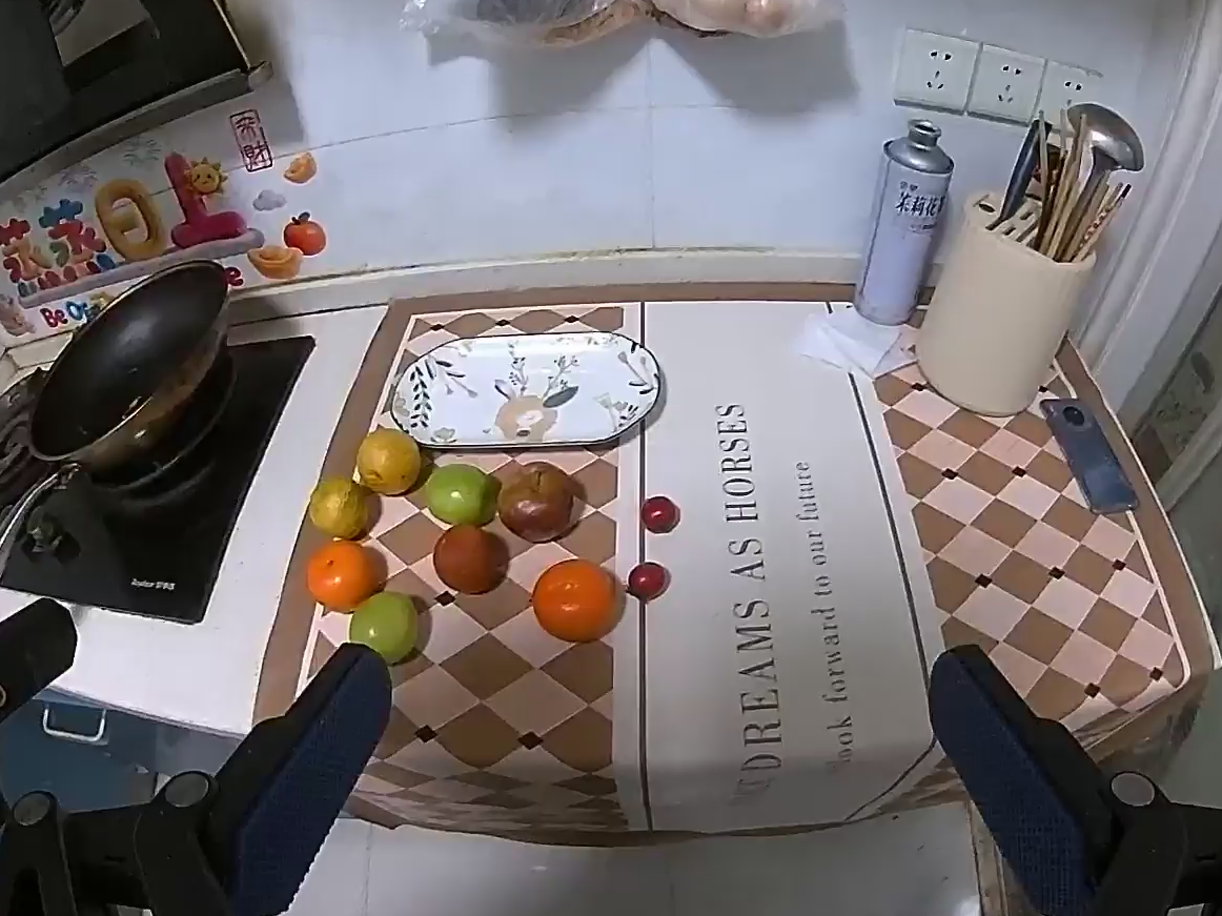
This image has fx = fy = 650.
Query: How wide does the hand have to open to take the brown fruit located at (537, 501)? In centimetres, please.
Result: 6.4 centimetres
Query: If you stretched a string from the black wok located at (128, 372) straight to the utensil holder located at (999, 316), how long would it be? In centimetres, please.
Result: 100.2 centimetres
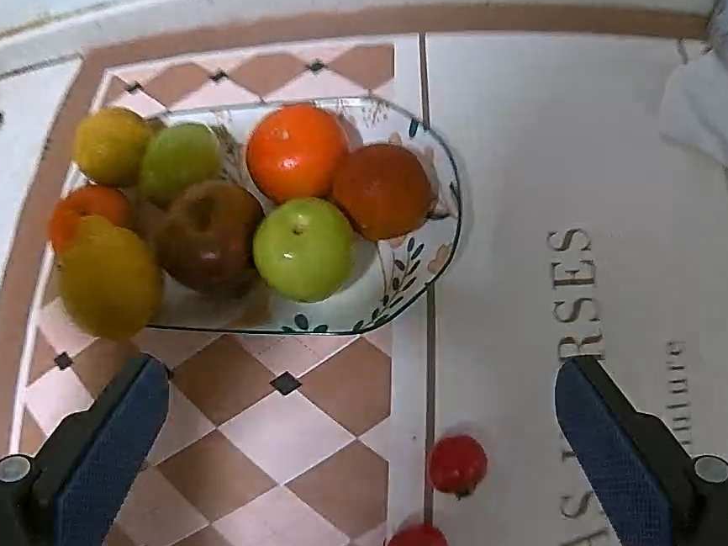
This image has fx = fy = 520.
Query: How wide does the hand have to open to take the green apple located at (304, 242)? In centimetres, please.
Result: 5.3 centimetres
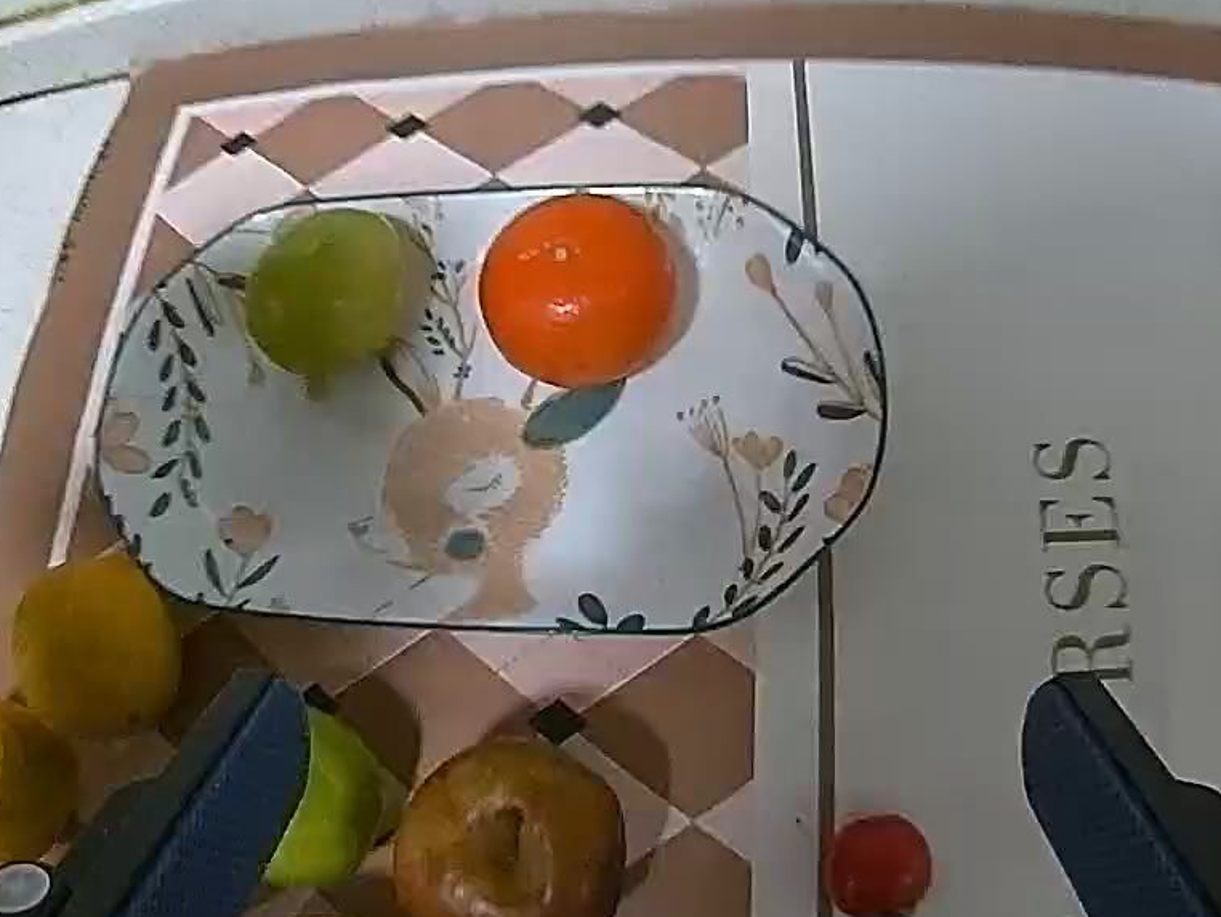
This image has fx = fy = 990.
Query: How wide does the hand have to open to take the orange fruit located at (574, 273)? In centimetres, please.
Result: 6.1 centimetres
